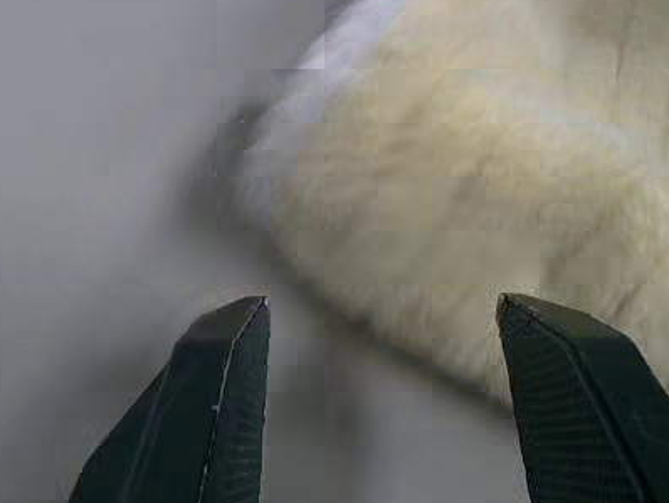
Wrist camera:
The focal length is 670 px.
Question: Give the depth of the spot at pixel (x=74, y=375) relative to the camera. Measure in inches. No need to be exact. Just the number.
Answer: 5

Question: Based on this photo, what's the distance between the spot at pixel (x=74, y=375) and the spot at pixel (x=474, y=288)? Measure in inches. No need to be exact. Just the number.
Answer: 3

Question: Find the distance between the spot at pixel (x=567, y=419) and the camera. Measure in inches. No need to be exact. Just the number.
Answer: 3

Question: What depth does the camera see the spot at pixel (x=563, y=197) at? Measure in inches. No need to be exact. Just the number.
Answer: 5

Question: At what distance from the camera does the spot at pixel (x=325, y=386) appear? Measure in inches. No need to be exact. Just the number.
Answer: 5

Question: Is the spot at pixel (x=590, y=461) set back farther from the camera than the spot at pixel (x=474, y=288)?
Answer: No

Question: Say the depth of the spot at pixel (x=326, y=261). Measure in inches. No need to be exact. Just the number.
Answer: 5

